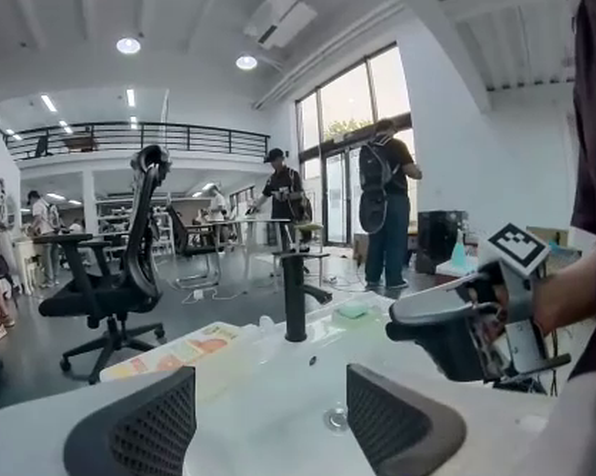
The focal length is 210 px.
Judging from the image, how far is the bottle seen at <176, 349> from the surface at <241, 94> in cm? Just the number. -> 745
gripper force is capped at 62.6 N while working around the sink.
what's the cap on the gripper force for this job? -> 62.6 N
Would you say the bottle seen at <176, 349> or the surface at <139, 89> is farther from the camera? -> surface at <139, 89>
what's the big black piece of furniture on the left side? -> an office chair
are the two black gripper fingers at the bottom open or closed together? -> they're open, with a wide gap between them.
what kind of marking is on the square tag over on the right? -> it has a blocky black and white pattern with a white border.
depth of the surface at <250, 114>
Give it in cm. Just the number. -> 629
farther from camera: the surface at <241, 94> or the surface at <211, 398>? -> surface at <241, 94>
